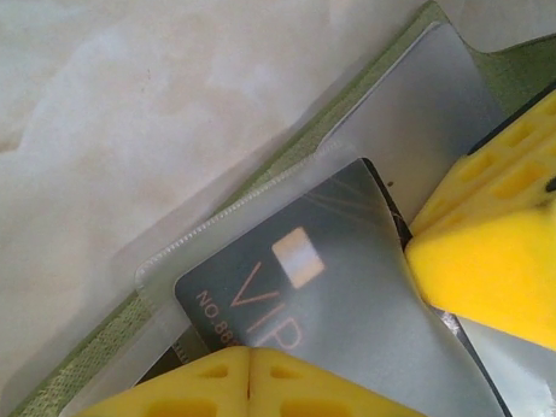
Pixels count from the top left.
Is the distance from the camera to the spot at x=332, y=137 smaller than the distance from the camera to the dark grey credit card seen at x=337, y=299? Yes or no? no
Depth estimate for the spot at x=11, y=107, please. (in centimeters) 8.5 cm
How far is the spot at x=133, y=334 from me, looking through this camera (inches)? 3.6 in
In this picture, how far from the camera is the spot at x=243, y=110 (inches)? 4.4 in
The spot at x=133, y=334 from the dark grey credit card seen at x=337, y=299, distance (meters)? 0.042 m
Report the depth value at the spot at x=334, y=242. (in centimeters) 10.5 cm
